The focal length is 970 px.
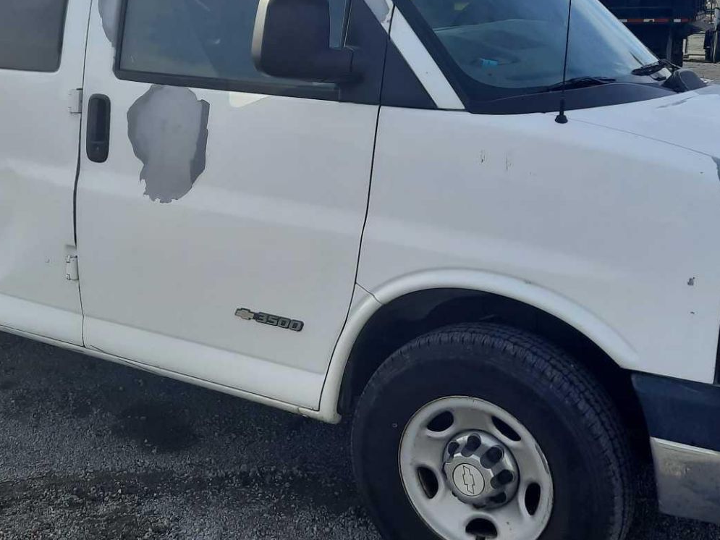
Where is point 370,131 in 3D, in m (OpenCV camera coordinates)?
(0.03, -0.41, 2.87)

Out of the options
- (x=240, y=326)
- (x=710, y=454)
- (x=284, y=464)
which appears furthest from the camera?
(x=284, y=464)

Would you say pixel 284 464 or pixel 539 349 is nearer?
pixel 539 349

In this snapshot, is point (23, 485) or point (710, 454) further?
point (23, 485)

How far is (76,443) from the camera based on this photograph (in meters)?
3.93

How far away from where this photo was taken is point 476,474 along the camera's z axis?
2843mm

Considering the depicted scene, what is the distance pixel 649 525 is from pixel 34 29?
283cm

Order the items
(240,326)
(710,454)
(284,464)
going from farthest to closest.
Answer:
1. (284,464)
2. (240,326)
3. (710,454)

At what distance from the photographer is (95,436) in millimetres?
4003

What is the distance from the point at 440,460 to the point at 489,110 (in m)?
1.03

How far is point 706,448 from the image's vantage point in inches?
101

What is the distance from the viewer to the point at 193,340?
10.8 ft

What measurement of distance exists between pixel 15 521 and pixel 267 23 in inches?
76.4

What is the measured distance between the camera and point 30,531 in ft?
10.8

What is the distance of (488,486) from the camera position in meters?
2.84

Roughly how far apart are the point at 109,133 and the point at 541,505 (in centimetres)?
184

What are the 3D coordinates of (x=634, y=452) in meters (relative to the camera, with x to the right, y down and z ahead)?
(0.79, 0.52, 2.94)

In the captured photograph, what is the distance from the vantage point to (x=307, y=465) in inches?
152

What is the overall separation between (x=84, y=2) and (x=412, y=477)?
196 cm

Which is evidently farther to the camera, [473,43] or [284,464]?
[284,464]

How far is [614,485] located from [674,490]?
148 millimetres

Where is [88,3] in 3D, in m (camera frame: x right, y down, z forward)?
(-0.96, -0.94, 3.32)

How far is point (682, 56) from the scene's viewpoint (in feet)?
67.6
